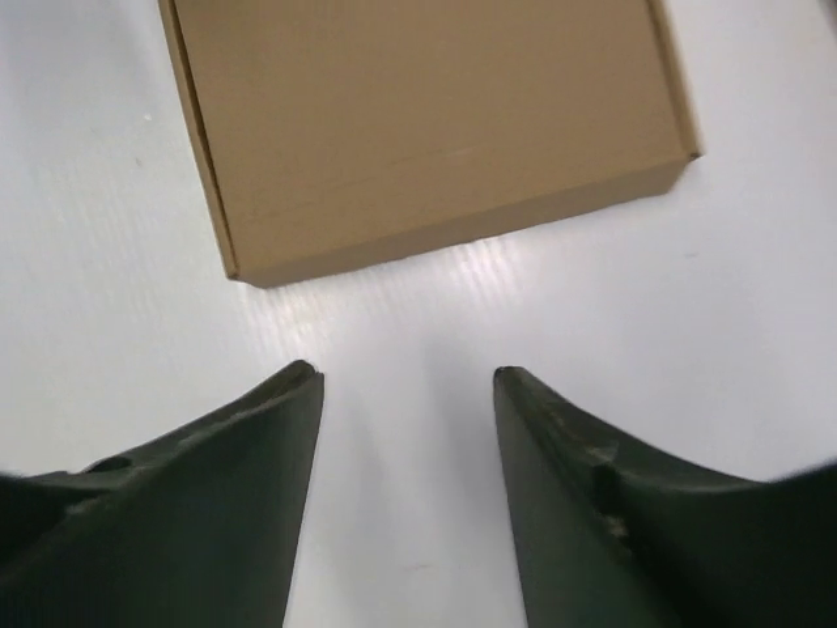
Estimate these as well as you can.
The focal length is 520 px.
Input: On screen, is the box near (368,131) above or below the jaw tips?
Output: above
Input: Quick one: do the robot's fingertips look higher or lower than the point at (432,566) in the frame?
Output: higher
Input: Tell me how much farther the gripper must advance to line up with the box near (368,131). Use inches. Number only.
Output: 4
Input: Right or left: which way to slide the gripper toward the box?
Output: left
